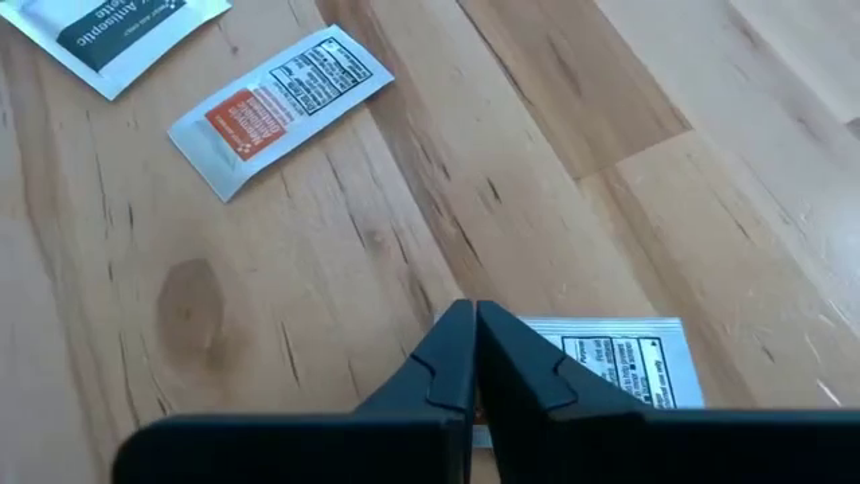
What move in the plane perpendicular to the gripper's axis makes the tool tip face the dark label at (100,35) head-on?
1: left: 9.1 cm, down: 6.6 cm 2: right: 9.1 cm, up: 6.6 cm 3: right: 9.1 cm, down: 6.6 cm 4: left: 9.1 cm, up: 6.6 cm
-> 4
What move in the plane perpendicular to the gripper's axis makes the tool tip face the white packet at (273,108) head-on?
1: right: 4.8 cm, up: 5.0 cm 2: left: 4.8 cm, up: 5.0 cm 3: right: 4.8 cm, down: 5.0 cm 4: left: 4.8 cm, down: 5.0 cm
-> 2
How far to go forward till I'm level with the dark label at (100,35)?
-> 1.9 cm
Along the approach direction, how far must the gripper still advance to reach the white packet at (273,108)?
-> 1.2 cm
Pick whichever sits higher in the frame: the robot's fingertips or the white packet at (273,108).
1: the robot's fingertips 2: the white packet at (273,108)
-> 2
